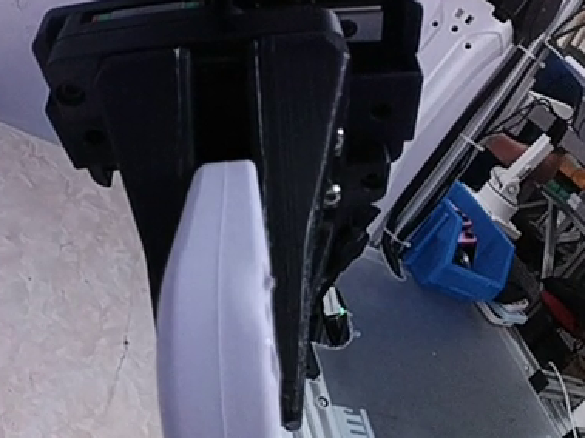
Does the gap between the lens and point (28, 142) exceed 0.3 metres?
yes
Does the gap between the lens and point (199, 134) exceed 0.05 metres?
yes
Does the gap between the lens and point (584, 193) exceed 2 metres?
yes
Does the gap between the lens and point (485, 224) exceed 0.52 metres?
yes
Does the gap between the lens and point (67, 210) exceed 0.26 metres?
yes
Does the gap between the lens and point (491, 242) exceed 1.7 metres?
no
